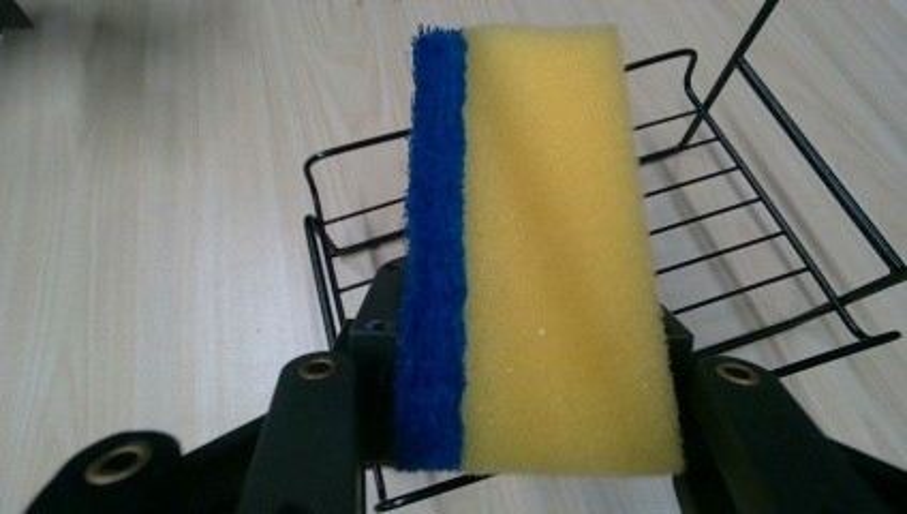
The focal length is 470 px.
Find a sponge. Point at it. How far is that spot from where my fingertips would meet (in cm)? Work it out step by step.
Where the fingertips would meet: pixel (489, 283), depth ~ 11.2 cm
Sponge: pixel (542, 247), depth ~ 7.0 cm
Forward = object depth - fingertip depth = 7.0 - 11.2 = -4.2 cm
Right of the fingertips ~ 0.5 cm
Down from the fingertips ~ -0.8 cm
Distance = sqrt(forward**2 + right**2 + down**2) = sqrt((-4.2)**2 + 0.5**2 + (-0.8)**2) = 4.3 cm
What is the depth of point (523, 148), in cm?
7.5
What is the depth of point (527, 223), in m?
0.071
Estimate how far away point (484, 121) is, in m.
0.077
